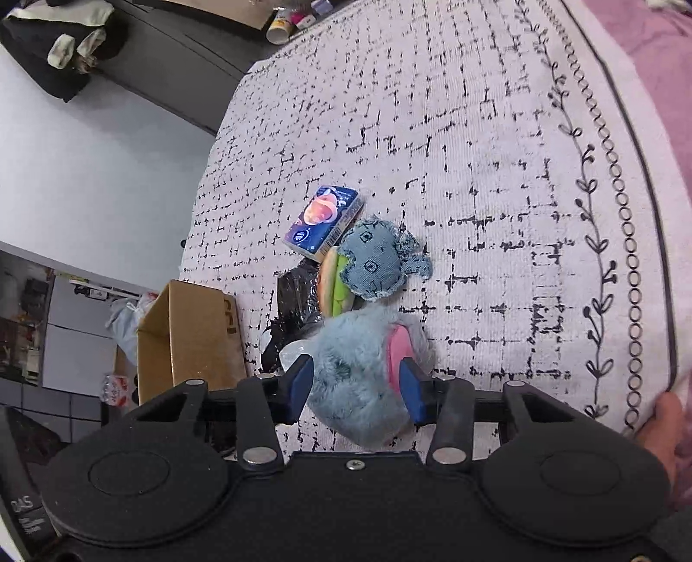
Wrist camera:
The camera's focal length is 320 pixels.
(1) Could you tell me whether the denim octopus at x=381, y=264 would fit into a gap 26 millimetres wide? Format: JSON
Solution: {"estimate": false}
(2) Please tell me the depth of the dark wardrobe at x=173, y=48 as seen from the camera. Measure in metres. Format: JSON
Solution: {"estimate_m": 0.903}
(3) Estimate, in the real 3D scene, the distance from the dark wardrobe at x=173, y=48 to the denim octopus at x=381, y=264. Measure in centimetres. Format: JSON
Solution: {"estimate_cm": 140.7}
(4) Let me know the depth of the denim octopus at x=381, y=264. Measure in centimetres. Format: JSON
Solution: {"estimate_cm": 23.1}
